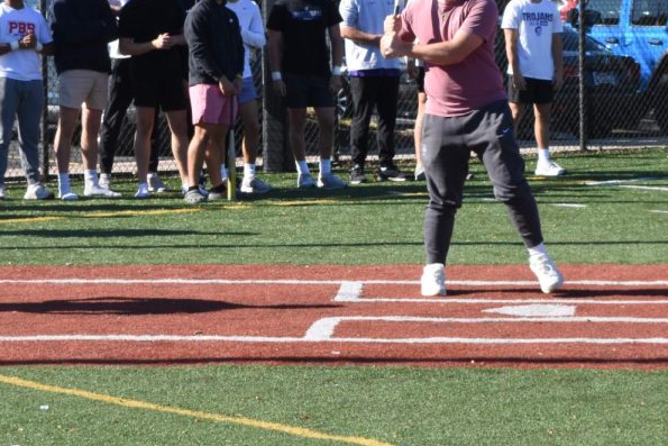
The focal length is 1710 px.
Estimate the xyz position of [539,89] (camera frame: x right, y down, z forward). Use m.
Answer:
(1.95, -1.27, 16.17)

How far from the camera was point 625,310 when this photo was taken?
9.29 metres

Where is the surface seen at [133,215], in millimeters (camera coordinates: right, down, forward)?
(-1620, -64, 13791)

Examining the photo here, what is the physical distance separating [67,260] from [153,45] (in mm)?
3652

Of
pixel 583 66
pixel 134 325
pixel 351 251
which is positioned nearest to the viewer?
pixel 134 325

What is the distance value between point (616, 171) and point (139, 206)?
5281 millimetres

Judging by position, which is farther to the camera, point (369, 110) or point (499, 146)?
point (369, 110)

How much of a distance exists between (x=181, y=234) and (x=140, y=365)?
4.74 metres

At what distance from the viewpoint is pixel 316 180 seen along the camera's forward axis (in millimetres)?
16108

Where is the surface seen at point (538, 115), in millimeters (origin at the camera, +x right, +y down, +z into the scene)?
(1967, -1037, 16414)

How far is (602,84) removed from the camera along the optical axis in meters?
20.4

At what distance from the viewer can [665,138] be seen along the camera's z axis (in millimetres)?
20768

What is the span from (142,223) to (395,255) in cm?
267

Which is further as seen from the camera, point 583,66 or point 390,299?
point 583,66

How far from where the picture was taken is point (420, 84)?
1403cm

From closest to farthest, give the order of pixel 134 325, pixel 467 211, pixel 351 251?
pixel 134 325, pixel 351 251, pixel 467 211

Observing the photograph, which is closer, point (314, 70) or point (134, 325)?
point (134, 325)

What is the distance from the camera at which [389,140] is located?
16.1 meters

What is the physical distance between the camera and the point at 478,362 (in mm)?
7910

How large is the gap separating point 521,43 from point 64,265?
20.9 ft

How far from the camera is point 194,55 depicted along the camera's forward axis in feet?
46.3

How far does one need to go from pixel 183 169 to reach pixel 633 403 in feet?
26.9

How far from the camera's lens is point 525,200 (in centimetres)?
958
